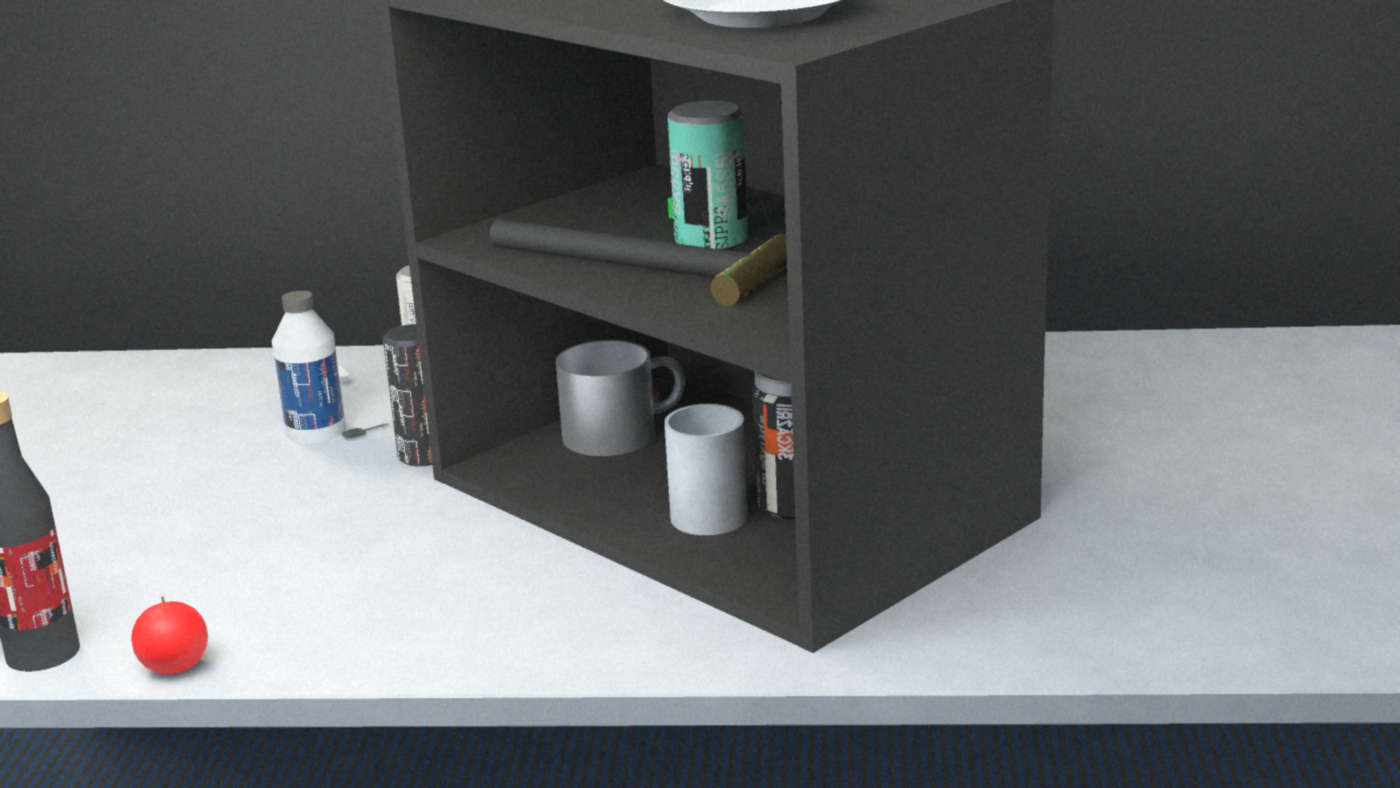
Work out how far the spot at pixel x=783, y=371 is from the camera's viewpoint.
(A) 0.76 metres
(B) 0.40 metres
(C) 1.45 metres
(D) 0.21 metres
C

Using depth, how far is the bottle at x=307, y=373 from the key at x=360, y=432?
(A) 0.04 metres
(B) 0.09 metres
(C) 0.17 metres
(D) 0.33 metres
B

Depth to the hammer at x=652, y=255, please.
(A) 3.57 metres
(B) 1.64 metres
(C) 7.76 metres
B

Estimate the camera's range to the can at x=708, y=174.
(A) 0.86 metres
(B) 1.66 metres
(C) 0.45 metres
B

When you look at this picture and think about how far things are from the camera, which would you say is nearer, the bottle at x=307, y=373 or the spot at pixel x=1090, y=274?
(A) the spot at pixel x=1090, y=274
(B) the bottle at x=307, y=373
B

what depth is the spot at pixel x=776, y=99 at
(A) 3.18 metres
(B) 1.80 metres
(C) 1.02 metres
B

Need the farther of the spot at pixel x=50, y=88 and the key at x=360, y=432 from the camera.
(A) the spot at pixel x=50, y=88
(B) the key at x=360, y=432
A

